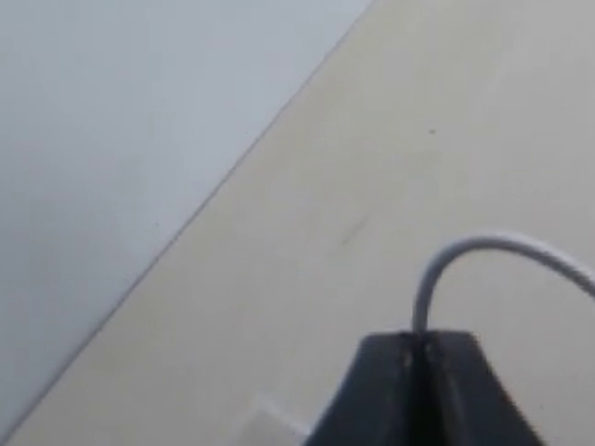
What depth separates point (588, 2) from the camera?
2.661ft

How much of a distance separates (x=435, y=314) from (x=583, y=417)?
13.1 cm

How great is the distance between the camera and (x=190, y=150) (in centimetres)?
76.5

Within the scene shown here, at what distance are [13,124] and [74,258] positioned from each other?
12.8 centimetres

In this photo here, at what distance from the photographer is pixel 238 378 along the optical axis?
0.694m

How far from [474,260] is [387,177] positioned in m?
0.113

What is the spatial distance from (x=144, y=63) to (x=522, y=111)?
0.315 m

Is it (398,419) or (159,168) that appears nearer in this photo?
(398,419)

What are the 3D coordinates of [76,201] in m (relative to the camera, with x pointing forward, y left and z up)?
(0.690, 0.159, 0.017)

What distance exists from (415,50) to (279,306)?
283mm

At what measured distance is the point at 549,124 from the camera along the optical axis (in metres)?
0.745

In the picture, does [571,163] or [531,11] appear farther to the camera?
[531,11]

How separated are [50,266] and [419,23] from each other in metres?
0.401

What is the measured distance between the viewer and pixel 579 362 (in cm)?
62.4

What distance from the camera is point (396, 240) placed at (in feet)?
2.373

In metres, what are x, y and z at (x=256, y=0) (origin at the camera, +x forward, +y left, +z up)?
(0.758, 0.034, 0.186)

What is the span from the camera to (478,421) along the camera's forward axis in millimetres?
92

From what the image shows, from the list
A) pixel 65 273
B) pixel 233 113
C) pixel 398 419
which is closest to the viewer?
pixel 398 419

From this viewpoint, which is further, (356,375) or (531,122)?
(531,122)

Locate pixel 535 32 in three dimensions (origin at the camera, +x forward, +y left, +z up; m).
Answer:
(0.808, -0.218, 0.175)

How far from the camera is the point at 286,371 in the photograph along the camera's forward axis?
686 millimetres

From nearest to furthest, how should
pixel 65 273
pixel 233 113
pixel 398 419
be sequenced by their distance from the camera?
pixel 398 419, pixel 65 273, pixel 233 113

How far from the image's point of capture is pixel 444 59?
0.820 m
